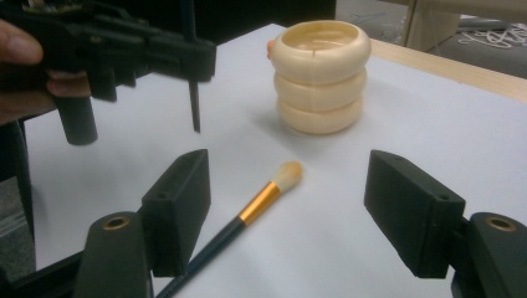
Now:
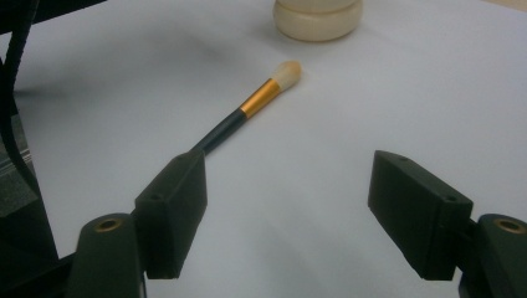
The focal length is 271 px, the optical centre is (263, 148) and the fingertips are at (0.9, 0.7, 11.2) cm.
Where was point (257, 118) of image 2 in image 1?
[256, 225]
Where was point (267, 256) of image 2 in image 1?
out of view
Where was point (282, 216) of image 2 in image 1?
out of view
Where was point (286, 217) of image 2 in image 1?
out of view
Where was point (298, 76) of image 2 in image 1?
[299, 176]
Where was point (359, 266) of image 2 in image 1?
out of view
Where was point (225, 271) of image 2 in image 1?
out of view
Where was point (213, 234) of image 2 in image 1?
out of view
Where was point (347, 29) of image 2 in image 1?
[349, 122]
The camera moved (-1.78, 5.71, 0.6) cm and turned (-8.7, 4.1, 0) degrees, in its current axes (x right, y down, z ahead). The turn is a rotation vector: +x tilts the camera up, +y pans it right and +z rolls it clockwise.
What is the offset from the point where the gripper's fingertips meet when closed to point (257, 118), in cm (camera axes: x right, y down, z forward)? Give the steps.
Match in image 1: (256, 225)
Lens distortion: small
Without the rotation = (256, 225) rotated by (8.7, -4.1, 0) degrees = (237, 182)
Shift in y = 182 - 118 = 64 px
Pixels from centre = 182 - 148 = 34 px
Depth = (focal length * move down - pixels from centre * move ahead) / shift = (271 * 5.71 - 34 * 0.6) / 64 = (1547.41 - 20.4) / 64 = 1527.01 / 64 = 23.9 cm
Right of the camera = (x - centre x) * depth / focal length = (257 - 263) * 23.9 / 271 = -0.5 cm
Down from the camera = (y - centre y) * depth / focal length = (118 - 148) * 23.9 / 271 = -2.6 cm
Offset = (right, down, depth) - fingertips = (-0.5, -2.6, 23.9) - (0.9, 0.7, 11.2) = (-1.4, -3.3, 12.7) cm
Between the fingers? no
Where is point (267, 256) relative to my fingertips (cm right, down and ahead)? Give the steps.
Match in image 1: out of view, so can't triangulate
Depth ≈ 16.4 cm
Right of the camera = (x - centre x) * depth / focal length = (267 - 263) * 16.4 / 271 = 0.2 cm
Down from the camera = (y - centre y) * depth / focal length = (256 - 148) * 16.4 / 271 = 6.5 cm
Offset = (right, down, depth) - fingertips = (0.2, 6.5, 16.4) - (0.9, 0.7, 11.2) = (-0.7, 5.8, 5.2) cm
Between the fingers? no
